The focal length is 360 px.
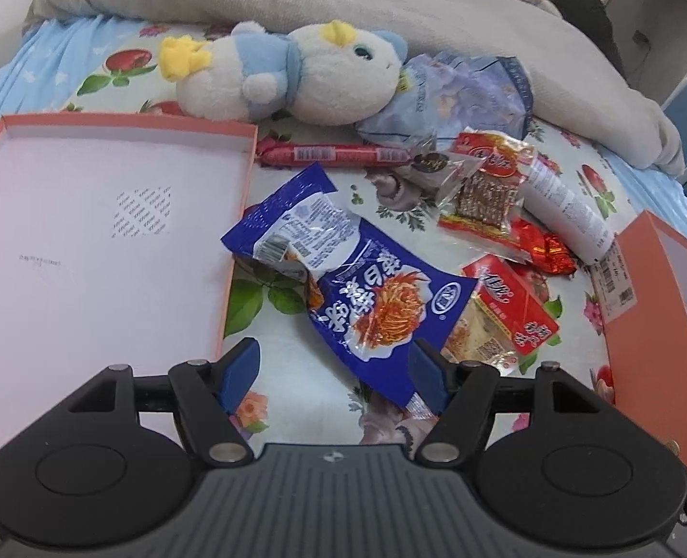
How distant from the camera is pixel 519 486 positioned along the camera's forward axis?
4.9 centimetres

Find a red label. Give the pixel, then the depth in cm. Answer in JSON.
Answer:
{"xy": [500, 316], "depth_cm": 29.9}

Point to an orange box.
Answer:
(644, 297)

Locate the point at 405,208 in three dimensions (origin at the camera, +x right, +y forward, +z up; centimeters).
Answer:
(6.3, 35.4, 7.1)

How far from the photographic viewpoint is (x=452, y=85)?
0.382 m

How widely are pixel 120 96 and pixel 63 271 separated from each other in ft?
0.798

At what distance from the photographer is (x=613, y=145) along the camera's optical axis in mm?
589

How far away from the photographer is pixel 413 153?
0.369 m

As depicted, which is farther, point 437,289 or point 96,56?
point 96,56

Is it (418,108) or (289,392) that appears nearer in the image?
(289,392)

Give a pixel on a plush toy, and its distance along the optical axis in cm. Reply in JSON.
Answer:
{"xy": [288, 75], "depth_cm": 29.6}

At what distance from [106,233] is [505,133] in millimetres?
463

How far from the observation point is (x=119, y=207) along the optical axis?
0.262m

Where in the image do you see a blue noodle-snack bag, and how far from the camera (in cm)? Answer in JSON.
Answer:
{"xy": [360, 292], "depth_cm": 26.3}

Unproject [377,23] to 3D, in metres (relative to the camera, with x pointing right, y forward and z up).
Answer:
(0.053, 0.437, 0.379)

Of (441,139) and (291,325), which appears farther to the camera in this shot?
(441,139)

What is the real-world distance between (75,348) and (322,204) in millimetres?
220

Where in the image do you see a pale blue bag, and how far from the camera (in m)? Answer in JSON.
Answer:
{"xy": [471, 90], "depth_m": 0.380}

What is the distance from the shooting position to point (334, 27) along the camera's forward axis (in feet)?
0.956

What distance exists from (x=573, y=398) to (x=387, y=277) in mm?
205

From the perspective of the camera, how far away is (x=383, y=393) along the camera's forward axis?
232 mm

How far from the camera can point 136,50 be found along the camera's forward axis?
0.377 meters
